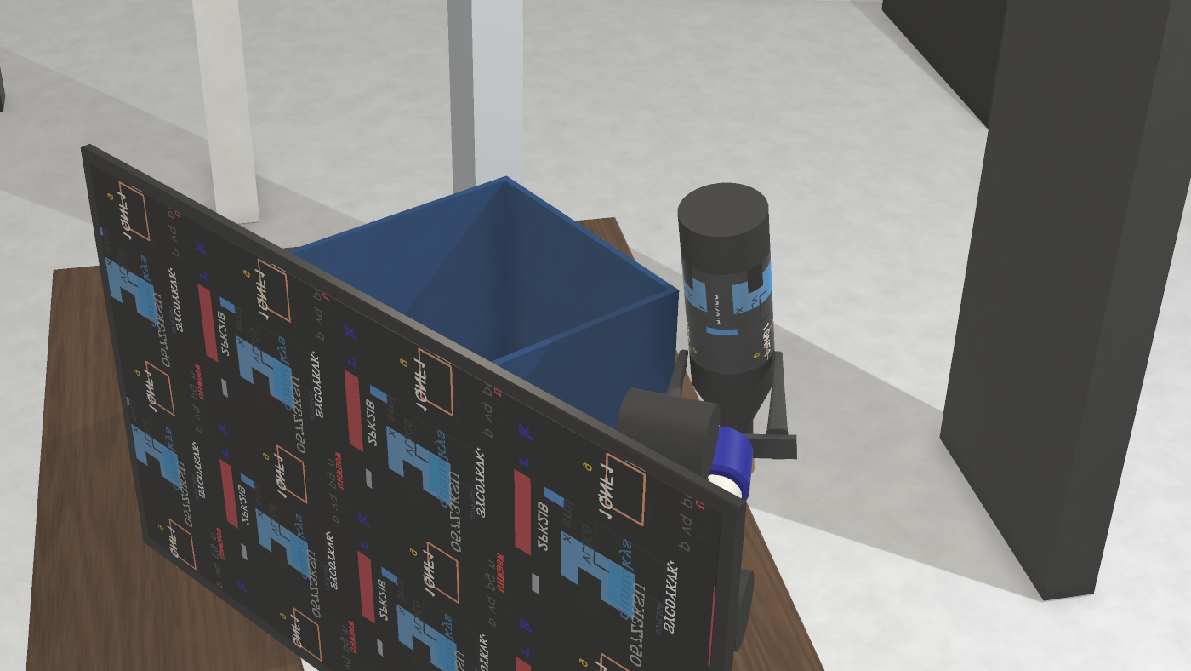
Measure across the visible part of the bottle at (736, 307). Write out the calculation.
Physical size ≈ 7.4 cm
Edge pixels: (686, 310), (772, 306)
Apparent size = √((772 − 686)² + (310 − 306)²) = 86 px
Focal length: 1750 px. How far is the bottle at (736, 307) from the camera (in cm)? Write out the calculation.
Distance from the camera = focal length × physical size ÷ apparent size = 1750 × 7.4 ÷ 86 = 150.6 cm
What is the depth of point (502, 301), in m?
1.769
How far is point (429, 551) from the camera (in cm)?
108.8
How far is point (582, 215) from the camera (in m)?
3.842
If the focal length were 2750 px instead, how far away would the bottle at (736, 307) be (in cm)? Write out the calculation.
Distance from the camera = focal length × physical size ÷ apparent size = 2750 × 7.4 ÷ 86 = 236.6 cm
